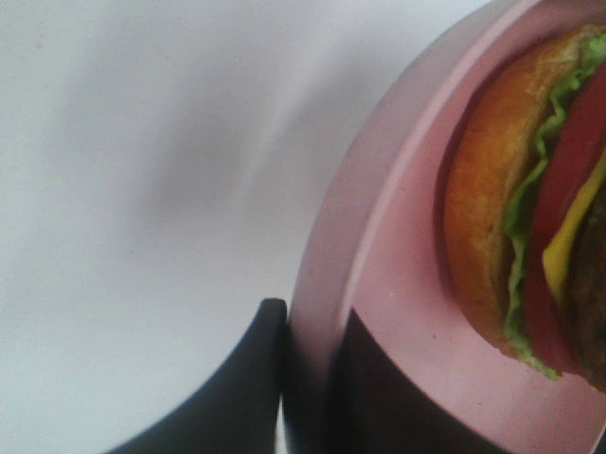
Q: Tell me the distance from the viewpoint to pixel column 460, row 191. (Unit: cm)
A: From where the picture was taken, pixel column 460, row 191 is about 12.9 cm away.
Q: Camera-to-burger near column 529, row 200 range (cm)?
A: The range from the camera to the burger near column 529, row 200 is 11.8 cm.
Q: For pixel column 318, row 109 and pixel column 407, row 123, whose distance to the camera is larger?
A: Between pixel column 318, row 109 and pixel column 407, row 123, the greater distance from the camera belongs to pixel column 318, row 109.
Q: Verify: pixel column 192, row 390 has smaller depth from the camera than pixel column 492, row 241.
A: no
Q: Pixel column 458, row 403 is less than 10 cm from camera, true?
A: no
